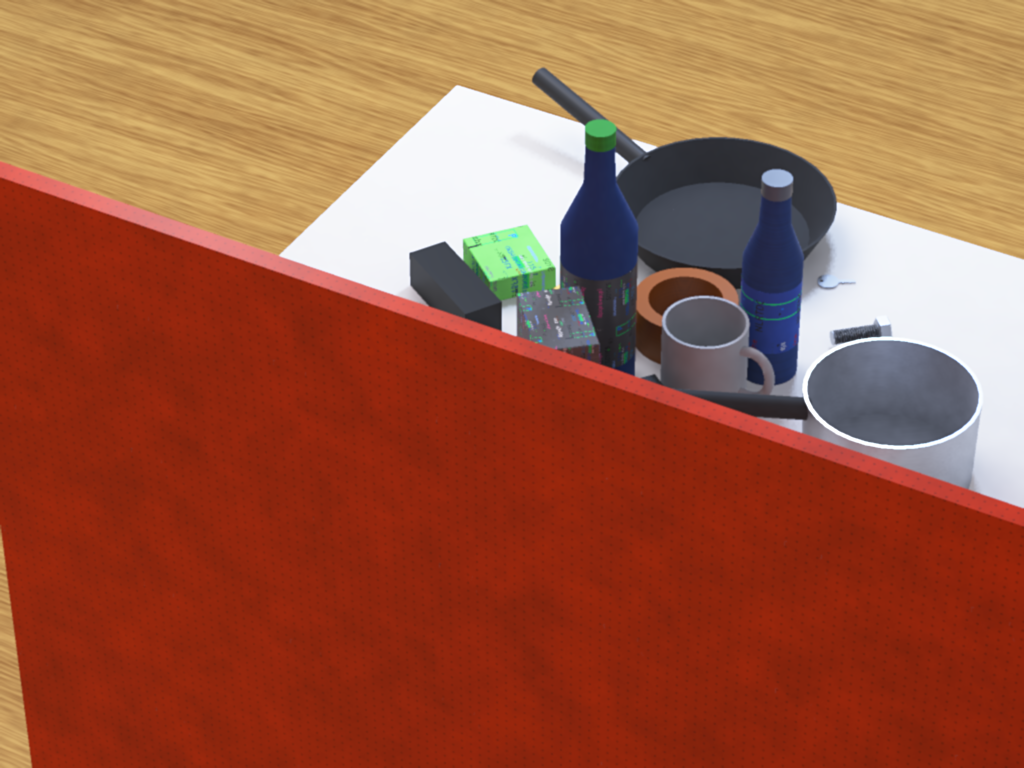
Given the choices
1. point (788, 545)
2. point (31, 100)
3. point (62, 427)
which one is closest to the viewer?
point (788, 545)

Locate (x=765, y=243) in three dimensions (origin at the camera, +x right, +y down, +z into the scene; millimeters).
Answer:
(246, -136, 3255)

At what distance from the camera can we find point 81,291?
296.2cm

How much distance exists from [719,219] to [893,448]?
52.1 cm

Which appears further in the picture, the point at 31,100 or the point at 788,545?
the point at 31,100

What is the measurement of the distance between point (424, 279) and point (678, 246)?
0.922ft

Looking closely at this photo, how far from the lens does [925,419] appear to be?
329.2 centimetres

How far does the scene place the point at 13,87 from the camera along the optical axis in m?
5.152

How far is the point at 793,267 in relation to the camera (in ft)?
10.716

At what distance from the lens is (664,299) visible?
134.75 inches

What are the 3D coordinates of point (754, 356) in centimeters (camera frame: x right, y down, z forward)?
(23.6, -2.7, 326.1)

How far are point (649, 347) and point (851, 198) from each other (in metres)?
1.595

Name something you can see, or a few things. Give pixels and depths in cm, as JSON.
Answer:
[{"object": "bolt", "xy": [863, 332], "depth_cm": 338.7}, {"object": "bottle", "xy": [773, 282], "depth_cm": 326.8}]

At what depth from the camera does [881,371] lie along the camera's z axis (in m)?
3.273

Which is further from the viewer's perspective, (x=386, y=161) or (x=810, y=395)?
(x=386, y=161)

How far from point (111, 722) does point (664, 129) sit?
1993mm

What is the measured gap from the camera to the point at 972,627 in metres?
2.644

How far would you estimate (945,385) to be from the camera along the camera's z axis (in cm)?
325.2
